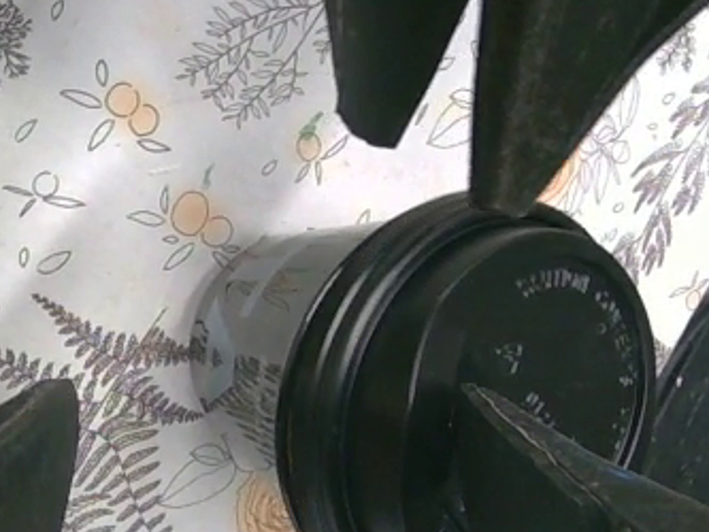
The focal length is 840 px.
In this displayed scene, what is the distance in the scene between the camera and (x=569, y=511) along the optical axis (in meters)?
0.095

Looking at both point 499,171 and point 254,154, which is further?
point 254,154

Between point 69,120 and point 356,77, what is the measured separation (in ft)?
0.387

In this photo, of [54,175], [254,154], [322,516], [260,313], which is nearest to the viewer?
[322,516]

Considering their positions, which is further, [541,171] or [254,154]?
[254,154]

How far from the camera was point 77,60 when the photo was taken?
0.220 m

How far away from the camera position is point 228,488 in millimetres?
252

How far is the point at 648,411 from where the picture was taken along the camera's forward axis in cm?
18.4

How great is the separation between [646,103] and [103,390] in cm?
22.7

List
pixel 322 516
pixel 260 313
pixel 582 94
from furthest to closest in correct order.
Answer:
pixel 260 313 → pixel 322 516 → pixel 582 94

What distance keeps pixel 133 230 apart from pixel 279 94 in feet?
0.199

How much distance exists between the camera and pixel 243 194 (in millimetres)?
247

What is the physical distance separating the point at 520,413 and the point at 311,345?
40 mm

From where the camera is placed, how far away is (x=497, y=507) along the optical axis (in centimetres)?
12.4

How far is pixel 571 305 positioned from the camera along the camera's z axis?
169 mm

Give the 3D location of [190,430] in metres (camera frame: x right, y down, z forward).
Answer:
(-0.049, 0.049, 0.244)

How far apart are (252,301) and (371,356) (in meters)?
0.054

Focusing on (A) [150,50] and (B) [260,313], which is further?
(A) [150,50]

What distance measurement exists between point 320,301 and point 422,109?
139mm

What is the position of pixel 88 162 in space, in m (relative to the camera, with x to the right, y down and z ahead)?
(-0.073, -0.028, 0.223)

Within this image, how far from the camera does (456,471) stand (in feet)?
0.503

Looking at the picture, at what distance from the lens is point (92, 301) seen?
0.743ft

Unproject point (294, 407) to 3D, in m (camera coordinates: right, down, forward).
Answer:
(-0.011, 0.026, 0.151)
